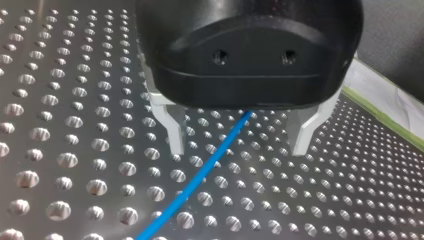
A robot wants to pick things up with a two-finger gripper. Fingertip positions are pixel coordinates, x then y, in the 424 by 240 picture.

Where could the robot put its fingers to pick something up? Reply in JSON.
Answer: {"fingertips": [[198, 138], [239, 170]]}

